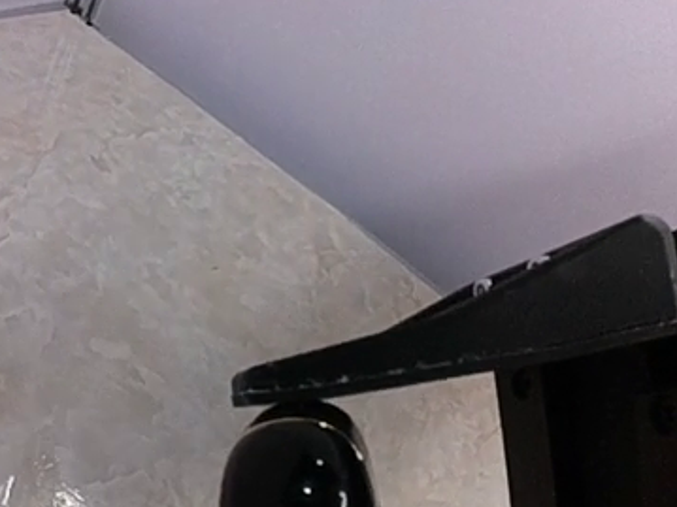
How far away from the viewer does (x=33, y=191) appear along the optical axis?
0.446 meters

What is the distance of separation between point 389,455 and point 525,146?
1.134 ft

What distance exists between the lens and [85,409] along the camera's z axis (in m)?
0.341

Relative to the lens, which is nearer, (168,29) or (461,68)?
(461,68)

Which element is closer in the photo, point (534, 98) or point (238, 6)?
point (534, 98)

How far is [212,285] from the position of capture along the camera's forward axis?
1.556ft

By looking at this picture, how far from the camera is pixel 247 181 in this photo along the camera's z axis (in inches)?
23.83

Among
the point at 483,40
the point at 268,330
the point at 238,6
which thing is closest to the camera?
the point at 268,330

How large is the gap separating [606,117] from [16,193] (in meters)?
0.515

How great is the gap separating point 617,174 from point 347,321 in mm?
305

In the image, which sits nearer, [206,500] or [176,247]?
[206,500]

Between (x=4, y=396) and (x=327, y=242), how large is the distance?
1.105 ft

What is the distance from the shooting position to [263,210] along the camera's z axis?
22.84 inches

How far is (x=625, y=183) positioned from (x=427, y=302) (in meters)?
0.228

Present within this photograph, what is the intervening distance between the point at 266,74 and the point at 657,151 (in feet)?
1.353

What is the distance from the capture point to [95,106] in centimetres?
56.6

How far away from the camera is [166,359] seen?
1.313ft

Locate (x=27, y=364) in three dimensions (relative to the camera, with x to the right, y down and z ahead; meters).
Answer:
(-0.174, 0.060, 0.341)

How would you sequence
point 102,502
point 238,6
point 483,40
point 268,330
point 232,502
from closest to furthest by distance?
point 232,502 < point 102,502 < point 268,330 < point 483,40 < point 238,6

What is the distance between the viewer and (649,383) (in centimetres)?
12.0

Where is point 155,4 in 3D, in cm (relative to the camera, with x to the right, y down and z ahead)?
(-21.1, -29.7, 73.1)

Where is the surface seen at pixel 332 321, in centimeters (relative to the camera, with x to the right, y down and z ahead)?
(-0.4, 5.3, 51.8)

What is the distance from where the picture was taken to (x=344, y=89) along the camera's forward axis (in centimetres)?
68.5
